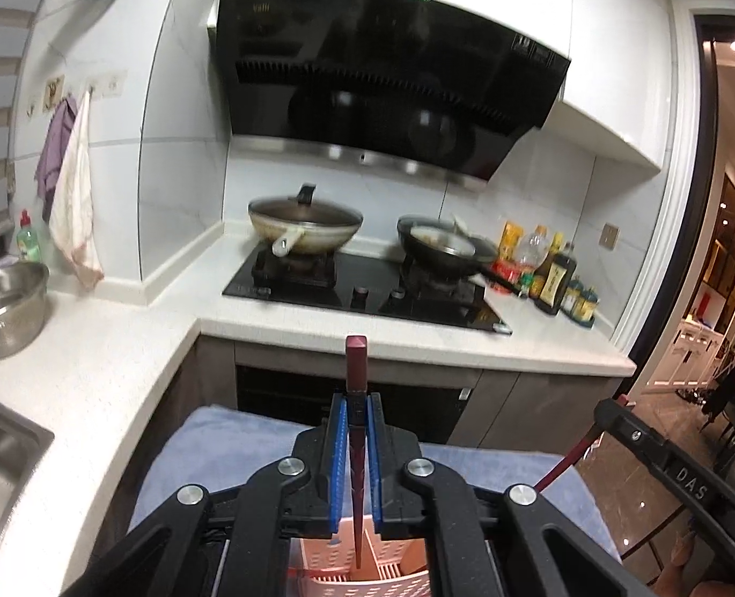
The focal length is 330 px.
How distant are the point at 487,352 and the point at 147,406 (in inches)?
28.12

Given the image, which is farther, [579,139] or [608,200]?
[608,200]

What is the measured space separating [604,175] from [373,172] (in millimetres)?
987

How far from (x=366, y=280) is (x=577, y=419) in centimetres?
87.9

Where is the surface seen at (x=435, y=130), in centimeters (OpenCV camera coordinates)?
(21.4, -52.3, 91.4)

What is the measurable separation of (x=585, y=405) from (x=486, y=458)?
26.74 inches

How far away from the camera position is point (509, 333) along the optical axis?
2.771 ft

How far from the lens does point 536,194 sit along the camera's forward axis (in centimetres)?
117.5

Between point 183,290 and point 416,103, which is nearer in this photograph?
point 183,290

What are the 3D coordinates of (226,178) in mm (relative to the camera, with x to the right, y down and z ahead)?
(-502, -436, 1054)

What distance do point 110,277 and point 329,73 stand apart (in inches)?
29.12

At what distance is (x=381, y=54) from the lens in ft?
2.13

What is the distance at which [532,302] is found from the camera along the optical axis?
1.14 meters

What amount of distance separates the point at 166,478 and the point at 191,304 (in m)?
0.41

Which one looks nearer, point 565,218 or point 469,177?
point 469,177

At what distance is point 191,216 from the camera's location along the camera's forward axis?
0.83 meters

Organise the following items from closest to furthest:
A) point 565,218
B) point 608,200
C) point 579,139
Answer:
point 579,139
point 608,200
point 565,218

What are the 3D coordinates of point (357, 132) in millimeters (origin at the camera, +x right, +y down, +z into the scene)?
(-27, -520, 939)

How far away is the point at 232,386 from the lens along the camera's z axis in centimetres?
73.3

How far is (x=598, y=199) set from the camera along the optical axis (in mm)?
1104

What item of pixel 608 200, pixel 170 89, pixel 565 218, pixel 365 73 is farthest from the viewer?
pixel 565 218

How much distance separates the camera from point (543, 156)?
1.11m

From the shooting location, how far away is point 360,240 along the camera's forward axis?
1.20 m
